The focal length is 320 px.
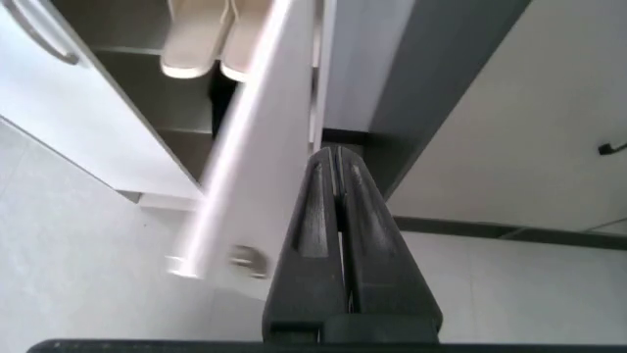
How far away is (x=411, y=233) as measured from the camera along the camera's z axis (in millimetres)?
1129

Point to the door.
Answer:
(257, 127)
